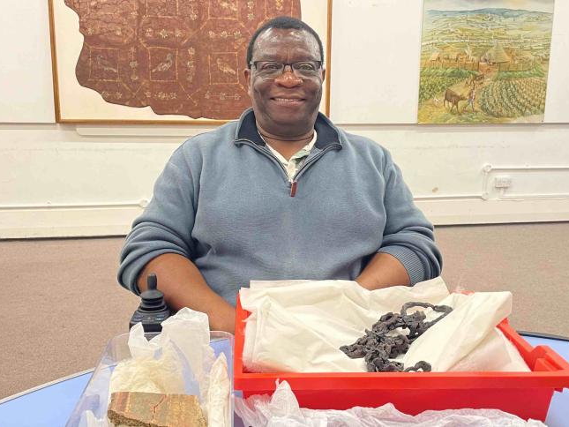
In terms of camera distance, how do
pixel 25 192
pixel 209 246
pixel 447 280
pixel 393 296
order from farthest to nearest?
pixel 25 192, pixel 447 280, pixel 209 246, pixel 393 296

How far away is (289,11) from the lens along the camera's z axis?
3.92m

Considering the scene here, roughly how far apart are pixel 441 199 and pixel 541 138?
93 centimetres

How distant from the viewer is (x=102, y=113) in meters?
3.84

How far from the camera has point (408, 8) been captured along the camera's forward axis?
13.5 ft

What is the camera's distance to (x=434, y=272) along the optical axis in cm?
144

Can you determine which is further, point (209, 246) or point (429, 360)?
point (209, 246)

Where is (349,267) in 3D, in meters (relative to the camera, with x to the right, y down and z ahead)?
(0.16, 0.13, 1.40)

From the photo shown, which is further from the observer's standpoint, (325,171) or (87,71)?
(87,71)

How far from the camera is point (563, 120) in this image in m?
4.53

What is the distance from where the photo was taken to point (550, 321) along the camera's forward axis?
273 centimetres

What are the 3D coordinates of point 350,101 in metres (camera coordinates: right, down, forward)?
(0.47, -0.80, 4.16)

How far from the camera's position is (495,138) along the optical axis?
4476 millimetres

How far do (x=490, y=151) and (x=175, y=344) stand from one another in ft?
13.8

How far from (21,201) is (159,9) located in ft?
5.20

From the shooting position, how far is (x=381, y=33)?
413cm

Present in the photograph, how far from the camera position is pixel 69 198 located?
13.1 ft

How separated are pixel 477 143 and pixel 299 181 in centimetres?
342

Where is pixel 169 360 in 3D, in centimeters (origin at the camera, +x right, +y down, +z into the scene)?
(-13, 17, 68)

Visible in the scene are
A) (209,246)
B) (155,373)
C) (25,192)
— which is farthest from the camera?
(25,192)

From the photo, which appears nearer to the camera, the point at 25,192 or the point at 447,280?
the point at 447,280

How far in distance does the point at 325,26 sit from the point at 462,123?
1.27 meters

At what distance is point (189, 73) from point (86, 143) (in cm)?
84
